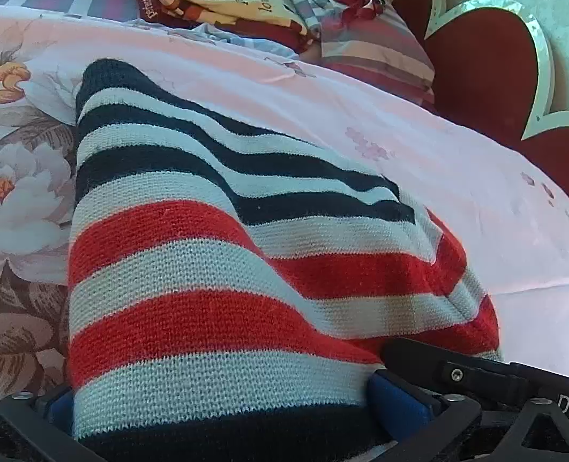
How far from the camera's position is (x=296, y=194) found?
0.647 feet

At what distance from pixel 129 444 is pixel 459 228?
33.5cm

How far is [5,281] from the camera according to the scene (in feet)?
0.445

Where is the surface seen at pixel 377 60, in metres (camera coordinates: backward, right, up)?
(-1.193, 0.308, 0.553)

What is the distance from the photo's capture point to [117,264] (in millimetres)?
113

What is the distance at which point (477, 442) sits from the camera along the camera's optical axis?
0.080 metres

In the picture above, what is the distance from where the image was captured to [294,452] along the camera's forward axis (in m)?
0.098

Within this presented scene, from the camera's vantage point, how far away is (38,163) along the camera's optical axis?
0.182 m

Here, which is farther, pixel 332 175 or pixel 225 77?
pixel 225 77

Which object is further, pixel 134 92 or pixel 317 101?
pixel 317 101

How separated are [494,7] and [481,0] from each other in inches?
3.17

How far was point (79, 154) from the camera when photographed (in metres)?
0.150

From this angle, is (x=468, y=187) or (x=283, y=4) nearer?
(x=468, y=187)

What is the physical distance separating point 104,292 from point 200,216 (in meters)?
0.041

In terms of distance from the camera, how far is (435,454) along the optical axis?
6.8cm

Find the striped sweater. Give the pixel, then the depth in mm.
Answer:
[217, 281], 116 mm

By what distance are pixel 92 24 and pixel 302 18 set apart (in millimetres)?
1133

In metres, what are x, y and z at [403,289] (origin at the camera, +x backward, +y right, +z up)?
(-0.181, 0.056, -0.026)
